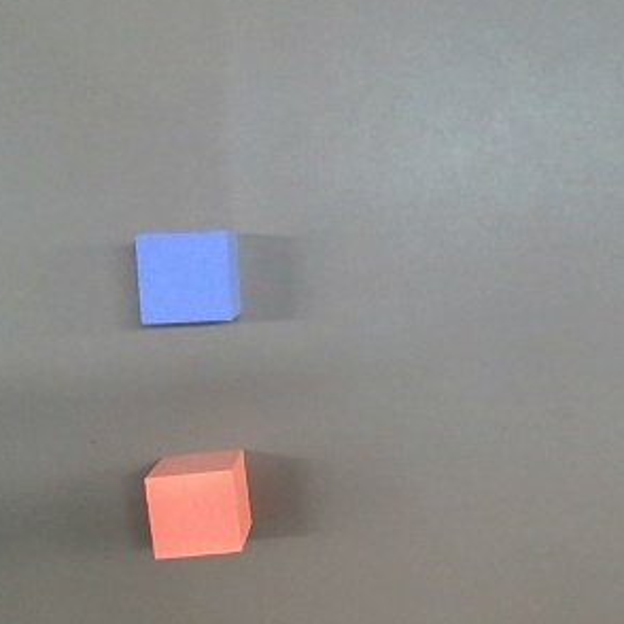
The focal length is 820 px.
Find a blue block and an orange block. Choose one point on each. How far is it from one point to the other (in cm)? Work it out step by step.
Blue block: at (187, 268), depth ≈ 55.3 cm
Orange block: at (196, 491), depth ≈ 57.6 cm
Difference in the image plane ≈ 15.4 cm
Depth difference = 57.6 - 55.3 = 2.3 cm
Total distance = √(difference in the image plane² + depth difference²) = √(15.4² + 2.3²) = 15.6 cm
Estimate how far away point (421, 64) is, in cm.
60.0
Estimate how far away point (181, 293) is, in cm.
55.5
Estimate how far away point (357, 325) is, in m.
0.627
